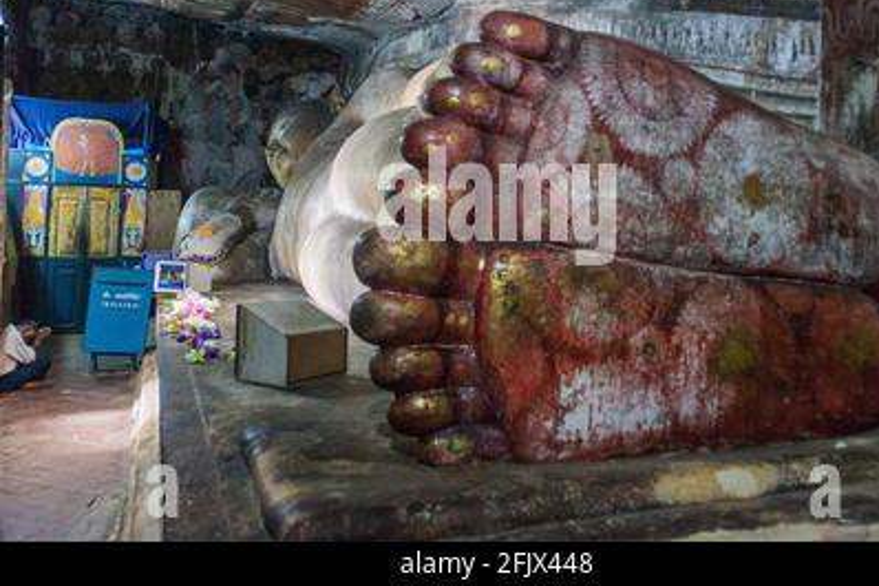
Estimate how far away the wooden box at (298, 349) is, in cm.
192.0
